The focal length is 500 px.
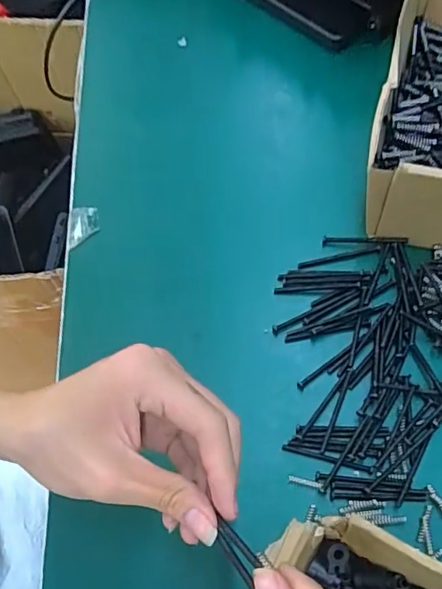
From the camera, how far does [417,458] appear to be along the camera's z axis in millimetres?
303

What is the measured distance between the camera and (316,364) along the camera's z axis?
34.9 cm

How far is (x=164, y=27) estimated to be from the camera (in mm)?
529

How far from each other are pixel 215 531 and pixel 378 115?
0.297m

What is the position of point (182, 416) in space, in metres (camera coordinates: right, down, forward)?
(-0.017, 0.057, 0.220)

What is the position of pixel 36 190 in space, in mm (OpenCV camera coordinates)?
(-314, -153, 995)

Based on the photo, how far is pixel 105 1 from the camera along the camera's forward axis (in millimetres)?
553

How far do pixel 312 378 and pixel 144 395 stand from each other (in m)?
0.157

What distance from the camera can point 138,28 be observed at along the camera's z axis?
0.534 metres

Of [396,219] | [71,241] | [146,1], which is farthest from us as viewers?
[146,1]

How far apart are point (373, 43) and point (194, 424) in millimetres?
391

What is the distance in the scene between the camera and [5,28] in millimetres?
928

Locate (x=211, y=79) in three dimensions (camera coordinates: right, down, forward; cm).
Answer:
(-0.4, -16.4, 50.0)

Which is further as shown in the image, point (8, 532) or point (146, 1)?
point (146, 1)

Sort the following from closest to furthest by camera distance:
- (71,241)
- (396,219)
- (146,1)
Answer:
(396,219), (71,241), (146,1)

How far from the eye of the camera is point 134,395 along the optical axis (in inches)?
8.73

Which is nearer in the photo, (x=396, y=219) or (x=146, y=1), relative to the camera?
(x=396, y=219)

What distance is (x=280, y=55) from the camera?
0.500 metres

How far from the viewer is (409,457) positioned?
302mm

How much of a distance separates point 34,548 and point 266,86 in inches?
16.76

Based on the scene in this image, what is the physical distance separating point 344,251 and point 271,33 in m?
0.221

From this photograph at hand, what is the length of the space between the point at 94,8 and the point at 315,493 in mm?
471
